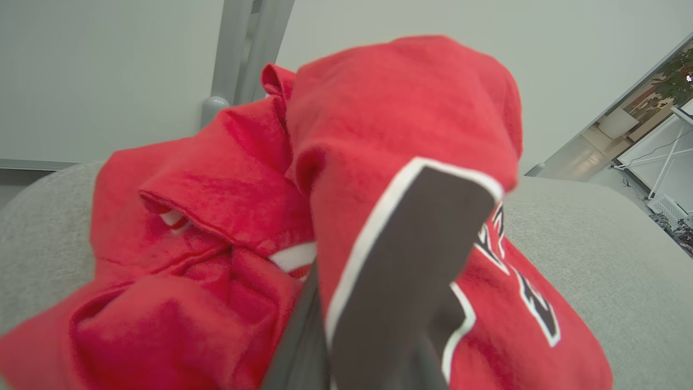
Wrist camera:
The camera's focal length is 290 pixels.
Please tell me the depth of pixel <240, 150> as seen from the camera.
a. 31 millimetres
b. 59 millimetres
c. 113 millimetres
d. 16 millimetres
c.
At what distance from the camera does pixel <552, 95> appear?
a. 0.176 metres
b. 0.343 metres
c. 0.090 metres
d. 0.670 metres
d.
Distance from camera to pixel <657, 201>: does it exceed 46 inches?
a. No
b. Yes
b.
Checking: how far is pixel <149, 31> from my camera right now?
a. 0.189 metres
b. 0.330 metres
b.
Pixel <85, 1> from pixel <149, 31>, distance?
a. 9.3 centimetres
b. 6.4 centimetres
b.
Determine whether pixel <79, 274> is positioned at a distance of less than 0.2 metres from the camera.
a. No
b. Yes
b.
